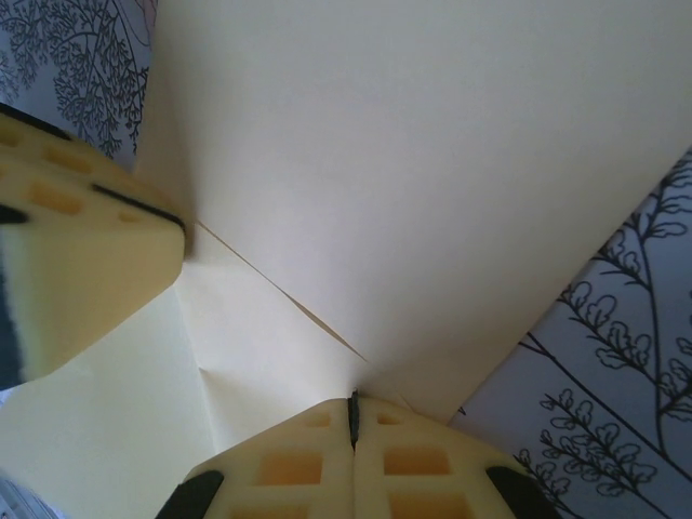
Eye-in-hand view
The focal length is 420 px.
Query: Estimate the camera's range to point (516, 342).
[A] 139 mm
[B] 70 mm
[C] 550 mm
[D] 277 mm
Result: [B]
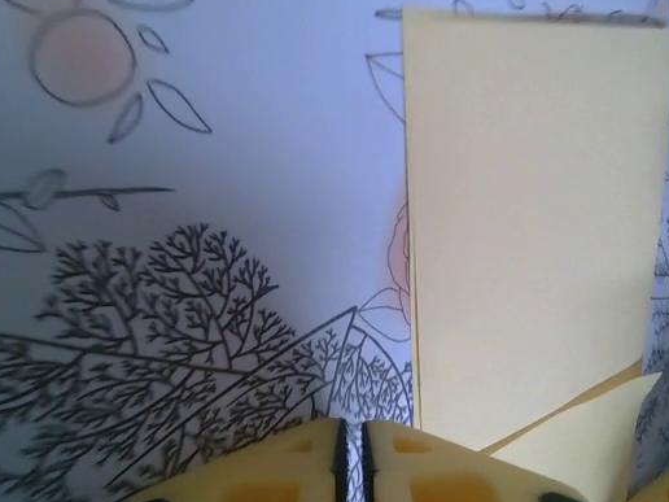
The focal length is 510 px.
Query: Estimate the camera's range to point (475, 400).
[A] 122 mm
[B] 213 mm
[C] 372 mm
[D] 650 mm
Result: [A]
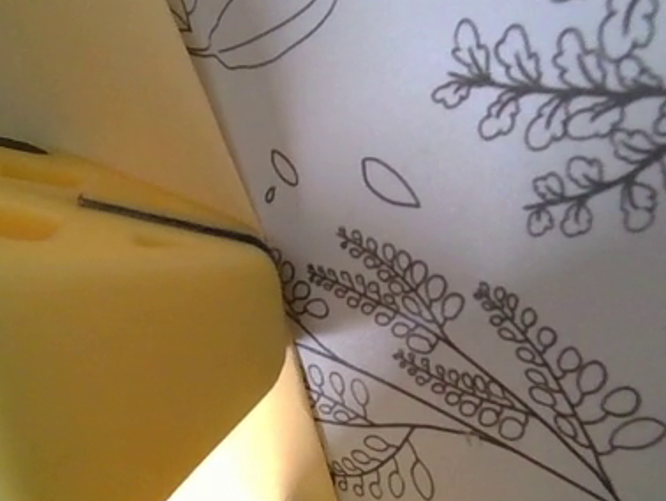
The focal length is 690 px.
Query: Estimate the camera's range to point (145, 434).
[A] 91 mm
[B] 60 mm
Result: [B]
